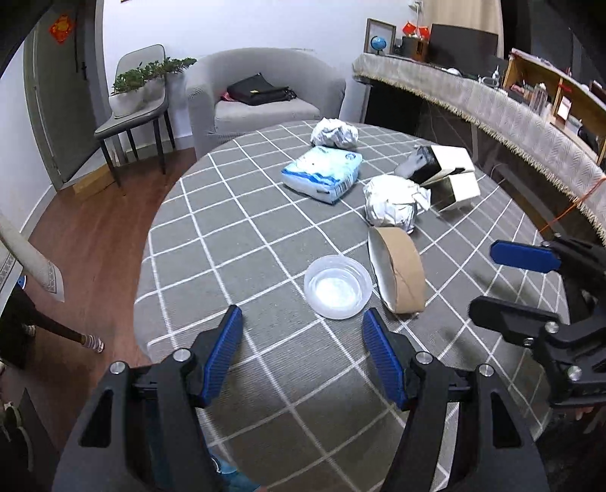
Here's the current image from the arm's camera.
From this vantage point, how far off is the grey armchair at [268, 115]? -> 878 millimeters
Can you estimate how far the crumpled foil ball at [394, 202] is from the open white box at [451, 180]? -> 77 millimeters
What's the camera's distance to the chair at [132, 117]? -> 780 millimeters
What distance is the blue tissue pack at [321, 174] from the camera at? -> 196 millimeters
Calculate the distance from the chair at [132, 117] to the grey armchair at [268, 115]. -> 702 millimeters
